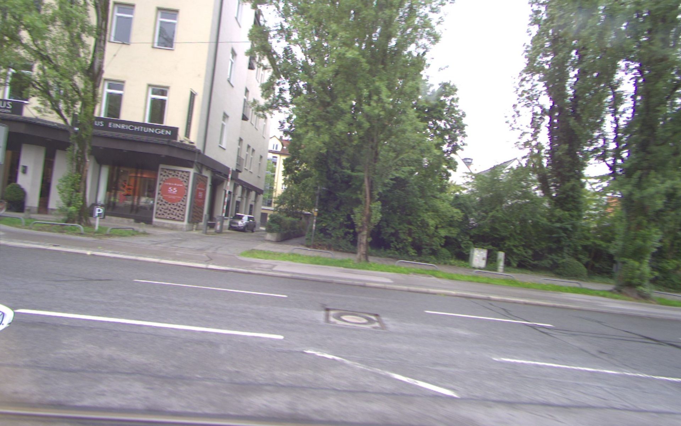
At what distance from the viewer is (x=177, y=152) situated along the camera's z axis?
19.2 metres

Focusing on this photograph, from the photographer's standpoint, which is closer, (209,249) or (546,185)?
(209,249)

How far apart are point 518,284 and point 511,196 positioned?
22.7 feet

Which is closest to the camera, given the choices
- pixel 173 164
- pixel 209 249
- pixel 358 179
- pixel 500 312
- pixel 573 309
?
pixel 500 312

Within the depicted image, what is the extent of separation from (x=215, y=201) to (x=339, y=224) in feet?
35.2

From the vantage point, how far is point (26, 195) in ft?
61.5

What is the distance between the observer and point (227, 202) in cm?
2285

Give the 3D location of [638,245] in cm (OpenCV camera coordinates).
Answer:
(1177, 86, 1391)

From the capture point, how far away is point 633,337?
7381 mm

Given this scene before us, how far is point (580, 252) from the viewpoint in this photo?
2117 cm

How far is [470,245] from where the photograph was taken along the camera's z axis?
67.9 feet

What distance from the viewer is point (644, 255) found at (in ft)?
45.9

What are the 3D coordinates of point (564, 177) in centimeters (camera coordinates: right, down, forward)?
(1315, -255, 2065)

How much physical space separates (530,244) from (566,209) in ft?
9.29

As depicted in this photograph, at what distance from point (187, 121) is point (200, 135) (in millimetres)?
976

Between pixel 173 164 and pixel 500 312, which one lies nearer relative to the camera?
pixel 500 312

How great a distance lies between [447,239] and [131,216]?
19.0 meters

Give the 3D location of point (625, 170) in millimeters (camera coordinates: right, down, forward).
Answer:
(11495, -2035, 14186)

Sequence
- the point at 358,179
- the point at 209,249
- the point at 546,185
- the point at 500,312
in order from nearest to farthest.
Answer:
the point at 500,312 → the point at 209,249 → the point at 358,179 → the point at 546,185

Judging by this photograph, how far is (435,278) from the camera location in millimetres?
13402

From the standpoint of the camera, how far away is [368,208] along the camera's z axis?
14.2 meters

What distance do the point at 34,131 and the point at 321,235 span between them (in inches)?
612

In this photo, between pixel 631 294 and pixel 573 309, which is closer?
pixel 573 309
